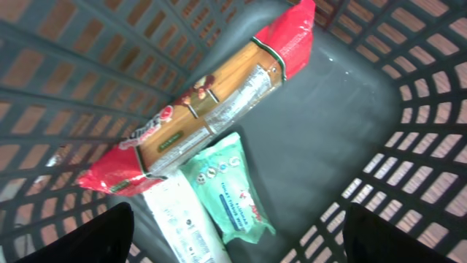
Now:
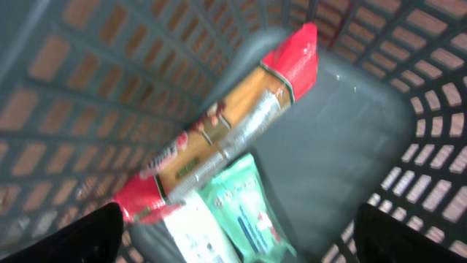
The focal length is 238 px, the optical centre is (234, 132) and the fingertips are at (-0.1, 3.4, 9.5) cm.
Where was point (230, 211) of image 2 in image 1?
[213, 188]
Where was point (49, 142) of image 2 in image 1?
[15, 99]
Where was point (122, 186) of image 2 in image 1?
[100, 156]
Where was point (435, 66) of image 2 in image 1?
[430, 52]
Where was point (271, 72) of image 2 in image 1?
[265, 48]
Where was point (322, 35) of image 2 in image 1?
[320, 13]
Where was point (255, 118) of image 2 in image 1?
[245, 94]
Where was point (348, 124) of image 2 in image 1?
[337, 108]
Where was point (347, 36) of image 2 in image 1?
[345, 15]
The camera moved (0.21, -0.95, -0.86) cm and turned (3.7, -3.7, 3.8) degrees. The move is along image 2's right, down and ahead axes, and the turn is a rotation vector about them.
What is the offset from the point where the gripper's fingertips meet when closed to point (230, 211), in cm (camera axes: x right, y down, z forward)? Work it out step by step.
In image 1: (213, 188)
Lens distortion: small
Corrected for the turn = (213, 188) rotated by (-3.7, 3.7, -3.8) degrees = (233, 205)
Shift in y = 205 - 211 = -6 px, too small to triangulate
Estimated depth: about 28.7 cm
Right of the camera = (x - centre x) * depth / focal length = (230 - 234) * 28.7 / 238 = -0.5 cm
Down from the camera = (y - centre y) * depth / focal length = (211 - 132) * 28.7 / 238 = 9.5 cm
Offset = (right, down, depth) - fingertips = (-0.5, 9.5, 28.7) - (-0.1, 3.4, 9.5) = (-0.4, 6.1, 19.2) cm
Between the fingers? no
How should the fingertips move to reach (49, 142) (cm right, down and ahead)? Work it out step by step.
In image 1: (15, 99)
Lens distortion: small
Corrected for the turn = (15, 99) rotated by (-3.7, 3.7, -3.8) degrees = (42, 129)
Shift in y = 129 - 142 = -13 px
Pixels from centre = 129 - 132 = -3 px
Depth = (focal length * move down - pixels from centre * move ahead) / shift = (238 * (-0.95) - (-3) * (-0.86)) / (-13) = (-226.1 - 2.58) / (-13) = -228.68 / (-13) = 17.6 cm
Right of the camera: about -13.9 cm
Down from the camera: about 0.8 cm
Offset = (right, down, depth) - fingertips = (-13.9, 0.8, 17.6) - (-0.1, 3.4, 9.5) = (-13.8, -2.6, 8.1) cm
Between the fingers? no
